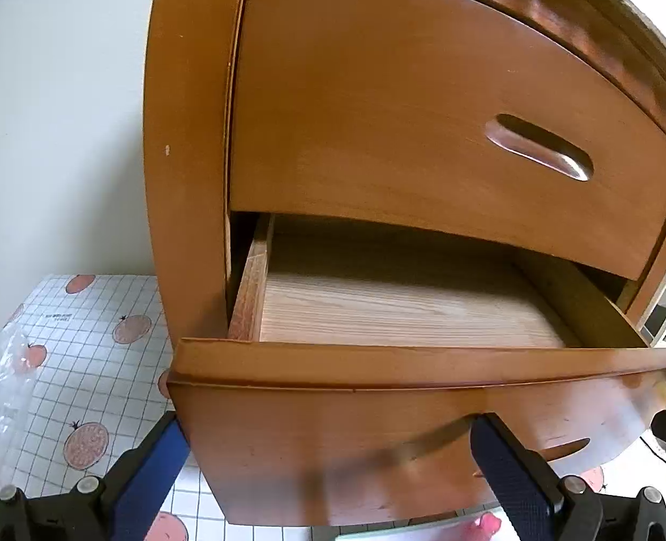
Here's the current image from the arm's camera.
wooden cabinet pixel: column 193, row 129
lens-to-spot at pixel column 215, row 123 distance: 14.7 cm
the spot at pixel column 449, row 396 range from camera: 9.4 cm
